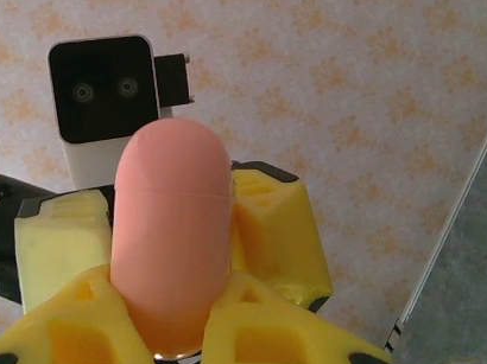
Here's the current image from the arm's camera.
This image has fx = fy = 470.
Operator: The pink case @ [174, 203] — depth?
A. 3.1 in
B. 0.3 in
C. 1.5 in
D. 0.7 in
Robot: A
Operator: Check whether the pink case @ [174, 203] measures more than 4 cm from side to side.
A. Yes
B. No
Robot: B
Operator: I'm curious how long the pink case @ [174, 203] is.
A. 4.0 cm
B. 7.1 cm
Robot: A
